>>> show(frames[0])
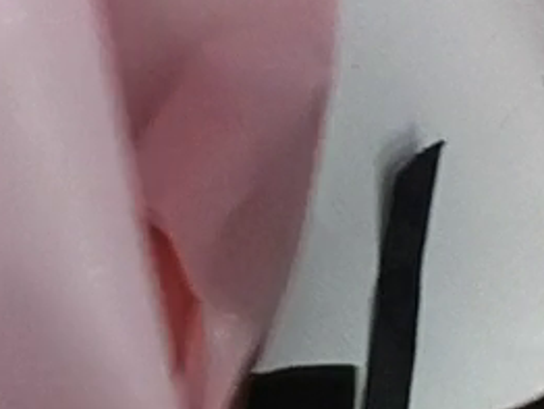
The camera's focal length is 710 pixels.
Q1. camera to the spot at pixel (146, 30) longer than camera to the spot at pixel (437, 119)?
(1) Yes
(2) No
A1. (2)

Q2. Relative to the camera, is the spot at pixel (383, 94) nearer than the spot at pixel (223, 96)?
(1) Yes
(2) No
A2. (2)

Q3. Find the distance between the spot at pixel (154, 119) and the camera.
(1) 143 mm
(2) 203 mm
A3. (1)

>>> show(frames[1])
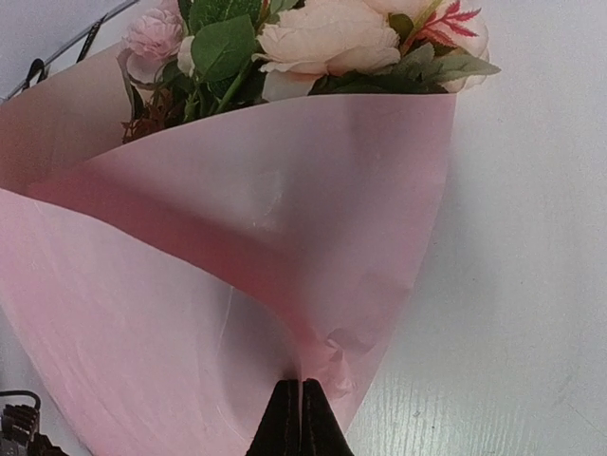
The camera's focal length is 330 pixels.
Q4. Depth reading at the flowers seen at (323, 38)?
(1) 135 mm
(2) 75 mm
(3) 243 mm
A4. (1)

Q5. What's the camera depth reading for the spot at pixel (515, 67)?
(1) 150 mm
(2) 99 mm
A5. (1)

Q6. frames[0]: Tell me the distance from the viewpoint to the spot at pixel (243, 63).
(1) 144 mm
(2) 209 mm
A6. (1)

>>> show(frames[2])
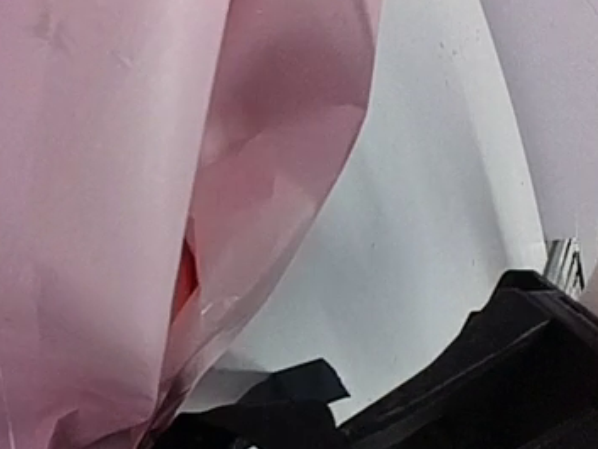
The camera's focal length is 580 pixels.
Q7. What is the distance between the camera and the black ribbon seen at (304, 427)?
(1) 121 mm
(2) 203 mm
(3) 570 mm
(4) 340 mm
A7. (1)

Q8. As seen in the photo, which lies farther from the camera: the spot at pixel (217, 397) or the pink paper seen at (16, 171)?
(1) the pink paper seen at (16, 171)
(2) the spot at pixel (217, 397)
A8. (2)

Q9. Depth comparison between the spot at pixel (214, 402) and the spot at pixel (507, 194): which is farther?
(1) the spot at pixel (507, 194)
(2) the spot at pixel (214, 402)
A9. (1)

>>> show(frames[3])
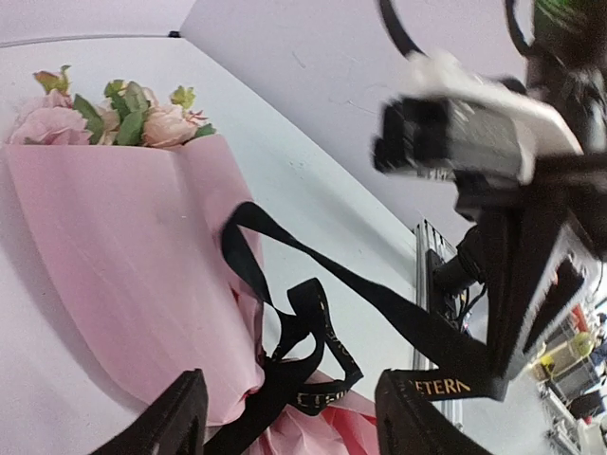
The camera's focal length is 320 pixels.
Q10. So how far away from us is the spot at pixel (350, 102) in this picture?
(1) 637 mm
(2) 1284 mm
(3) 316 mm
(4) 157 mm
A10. (1)

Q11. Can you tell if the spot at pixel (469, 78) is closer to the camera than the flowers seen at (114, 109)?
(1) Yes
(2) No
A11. (1)

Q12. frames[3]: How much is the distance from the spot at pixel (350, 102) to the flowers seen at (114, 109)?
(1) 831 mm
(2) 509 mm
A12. (2)

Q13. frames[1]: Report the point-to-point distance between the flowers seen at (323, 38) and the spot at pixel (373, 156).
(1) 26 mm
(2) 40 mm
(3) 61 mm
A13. (3)

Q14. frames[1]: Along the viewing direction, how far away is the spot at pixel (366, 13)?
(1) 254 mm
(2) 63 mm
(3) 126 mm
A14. (3)

